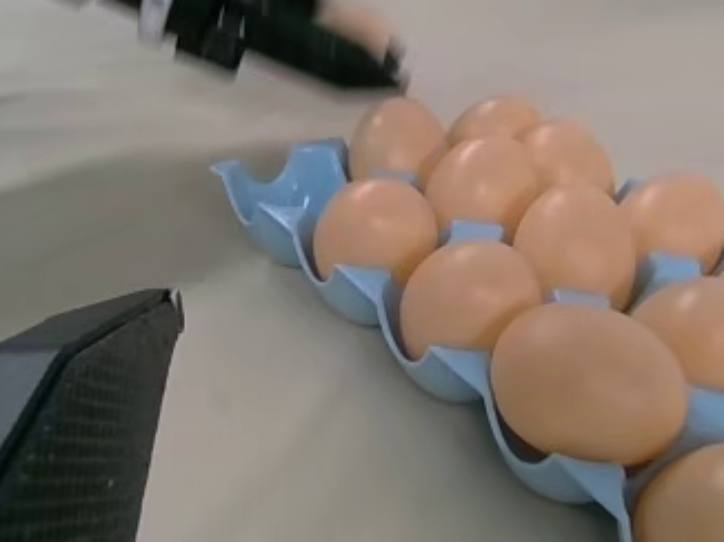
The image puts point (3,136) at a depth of four hundred one millimetres.
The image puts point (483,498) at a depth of two hundred forty-two millimetres.
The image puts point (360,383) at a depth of two hundred eighty-one millimetres.
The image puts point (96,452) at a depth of eighty-two millimetres.
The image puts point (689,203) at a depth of three hundred twelve millimetres.
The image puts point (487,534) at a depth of two hundred thirty millimetres.
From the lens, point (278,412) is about two hundred sixty-six millimetres away.
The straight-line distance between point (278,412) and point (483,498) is sixty-six millimetres.
